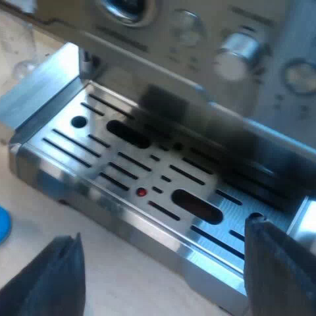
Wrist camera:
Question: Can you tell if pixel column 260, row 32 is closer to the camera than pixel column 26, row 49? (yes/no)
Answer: Yes

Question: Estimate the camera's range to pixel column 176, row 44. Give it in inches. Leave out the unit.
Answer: 8.5

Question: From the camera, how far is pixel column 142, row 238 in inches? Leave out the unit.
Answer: 15.3

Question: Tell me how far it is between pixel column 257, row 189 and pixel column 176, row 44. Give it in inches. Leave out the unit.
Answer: 9.0

